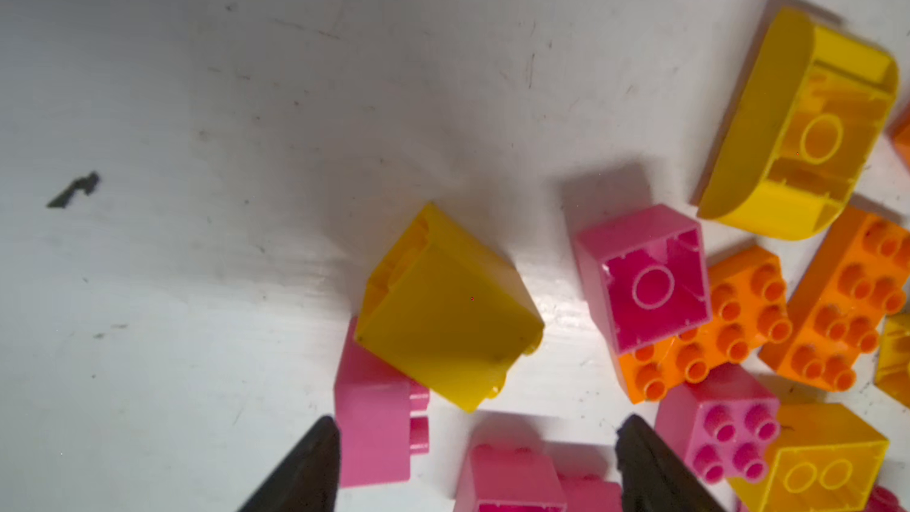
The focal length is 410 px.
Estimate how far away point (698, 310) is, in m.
0.126
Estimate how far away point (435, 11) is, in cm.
11.3
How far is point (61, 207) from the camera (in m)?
0.112
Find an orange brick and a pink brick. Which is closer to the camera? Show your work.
Orange brick: pixel (869, 258), depth ≈ 14.6 cm
Pink brick: pixel (638, 255), depth ≈ 12.3 cm
Comparison: 12.3 < 14.6
Closer to the camera: pink brick
